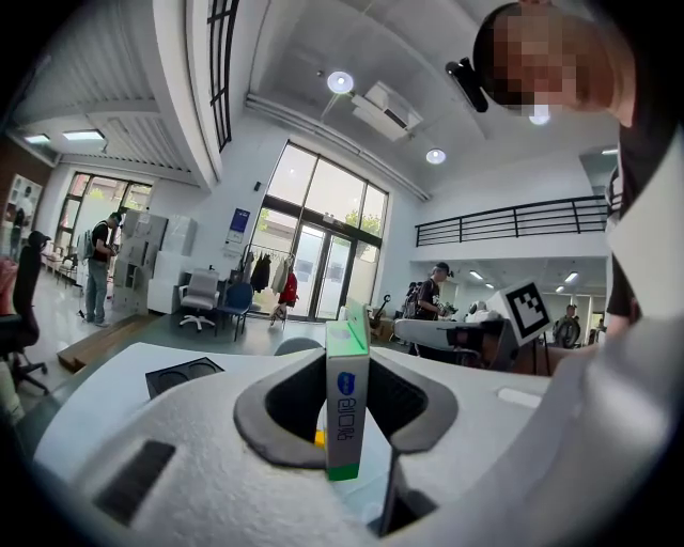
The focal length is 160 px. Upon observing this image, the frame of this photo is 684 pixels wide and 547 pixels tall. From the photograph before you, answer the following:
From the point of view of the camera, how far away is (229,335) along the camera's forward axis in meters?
2.029

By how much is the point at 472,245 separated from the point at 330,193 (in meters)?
4.090

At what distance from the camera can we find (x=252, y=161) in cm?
287.1

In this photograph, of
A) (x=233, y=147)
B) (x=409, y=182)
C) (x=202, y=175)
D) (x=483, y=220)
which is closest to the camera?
(x=202, y=175)

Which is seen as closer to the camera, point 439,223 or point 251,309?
point 251,309

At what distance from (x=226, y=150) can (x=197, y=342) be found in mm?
3665

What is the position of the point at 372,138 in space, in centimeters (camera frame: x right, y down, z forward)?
(92.6, -398.1, 405.6)

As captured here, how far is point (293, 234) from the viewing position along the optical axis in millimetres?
3671

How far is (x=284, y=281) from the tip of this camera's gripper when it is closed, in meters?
3.132

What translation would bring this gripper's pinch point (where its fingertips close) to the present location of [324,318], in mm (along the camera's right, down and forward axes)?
(-464, 1236, 4002)

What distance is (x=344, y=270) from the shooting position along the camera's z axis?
4384 mm

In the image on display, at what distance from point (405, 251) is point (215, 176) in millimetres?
5355

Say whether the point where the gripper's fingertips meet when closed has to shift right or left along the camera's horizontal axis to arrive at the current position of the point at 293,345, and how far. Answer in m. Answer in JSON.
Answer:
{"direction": "left", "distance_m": 0.260}

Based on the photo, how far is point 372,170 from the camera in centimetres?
438.2

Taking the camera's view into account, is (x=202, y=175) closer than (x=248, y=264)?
Yes

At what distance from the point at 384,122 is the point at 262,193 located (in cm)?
334.1

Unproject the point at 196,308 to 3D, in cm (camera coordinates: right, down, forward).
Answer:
(-225.8, 59.9, 197.4)

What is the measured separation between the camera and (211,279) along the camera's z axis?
2182mm

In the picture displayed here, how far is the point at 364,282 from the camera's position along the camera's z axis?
469.4 cm

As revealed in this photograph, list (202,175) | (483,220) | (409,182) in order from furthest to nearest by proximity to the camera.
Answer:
(409,182), (483,220), (202,175)

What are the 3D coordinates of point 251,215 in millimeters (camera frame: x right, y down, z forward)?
(-1834, -1112, 2958)

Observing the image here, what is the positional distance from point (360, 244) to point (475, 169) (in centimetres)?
428.2

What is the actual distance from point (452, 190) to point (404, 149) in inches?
79.56

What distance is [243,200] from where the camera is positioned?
2.841 metres

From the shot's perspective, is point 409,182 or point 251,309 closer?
point 251,309

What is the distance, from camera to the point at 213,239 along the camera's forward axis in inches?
101.58

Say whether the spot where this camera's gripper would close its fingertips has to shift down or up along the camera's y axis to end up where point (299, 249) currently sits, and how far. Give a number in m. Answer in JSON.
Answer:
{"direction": "up", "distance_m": 0.539}
